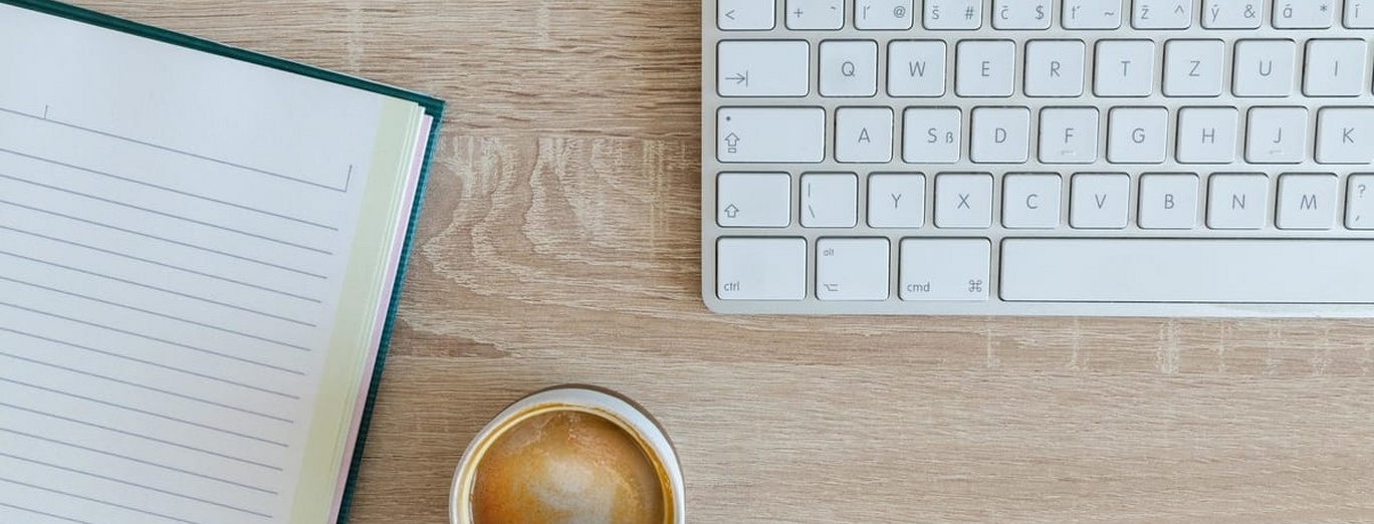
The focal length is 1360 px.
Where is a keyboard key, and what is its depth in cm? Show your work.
Pixel: (771, 135)
Opposite edges: (716, 134), (825, 135)
Size in pixels = √((825 - 716)² + (135 - 134)²) = 109 px
Actual size ≈ 3.0 cm
Distance = focal length · actual size / size in pixels = 1360 · 3.0 / 109 = 37.4 cm
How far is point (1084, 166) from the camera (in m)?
0.377
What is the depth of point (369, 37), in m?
0.392
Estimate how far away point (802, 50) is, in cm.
37.3
